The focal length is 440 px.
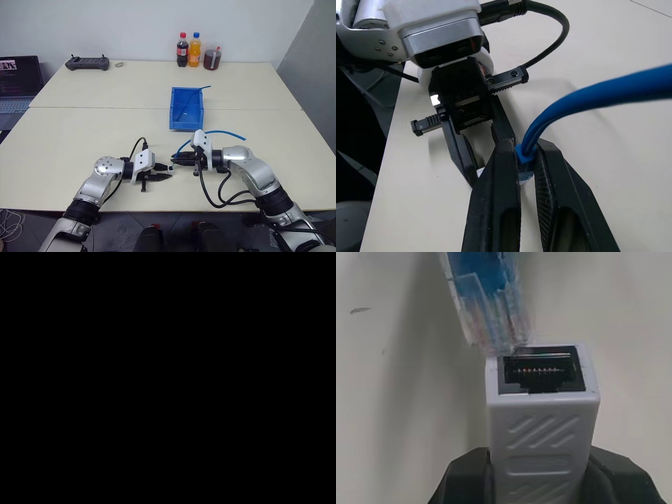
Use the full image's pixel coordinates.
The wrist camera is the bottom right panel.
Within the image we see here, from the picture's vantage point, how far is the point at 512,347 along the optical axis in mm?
85

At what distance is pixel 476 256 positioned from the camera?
3.03 inches

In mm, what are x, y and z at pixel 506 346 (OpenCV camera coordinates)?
(0, -6, 85)

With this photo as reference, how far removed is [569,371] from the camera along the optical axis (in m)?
0.084

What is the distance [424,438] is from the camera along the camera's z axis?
0.369 feet

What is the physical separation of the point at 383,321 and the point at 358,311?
0.011m

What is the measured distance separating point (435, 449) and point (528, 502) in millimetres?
29

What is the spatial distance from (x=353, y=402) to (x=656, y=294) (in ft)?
0.345

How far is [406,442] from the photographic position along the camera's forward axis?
0.368ft

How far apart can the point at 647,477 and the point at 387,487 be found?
0.060 metres

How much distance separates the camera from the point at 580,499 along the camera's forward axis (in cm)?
9.1

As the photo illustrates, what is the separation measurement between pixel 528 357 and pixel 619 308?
2.93 inches

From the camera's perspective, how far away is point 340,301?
0.507 feet

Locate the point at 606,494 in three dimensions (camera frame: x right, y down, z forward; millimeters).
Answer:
(17, 20, 73)

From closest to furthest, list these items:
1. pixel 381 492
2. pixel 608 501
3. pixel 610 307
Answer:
1. pixel 608 501
2. pixel 381 492
3. pixel 610 307

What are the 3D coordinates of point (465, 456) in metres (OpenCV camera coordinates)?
(-0.008, 0.016, 0.089)

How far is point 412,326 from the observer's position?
0.472 feet

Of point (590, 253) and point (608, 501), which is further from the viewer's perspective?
point (590, 253)

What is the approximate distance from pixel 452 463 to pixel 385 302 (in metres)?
0.085

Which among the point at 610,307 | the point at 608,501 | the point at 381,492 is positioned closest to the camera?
the point at 608,501

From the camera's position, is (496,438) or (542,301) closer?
(496,438)

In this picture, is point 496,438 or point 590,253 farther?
point 590,253

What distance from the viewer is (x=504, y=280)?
79 millimetres
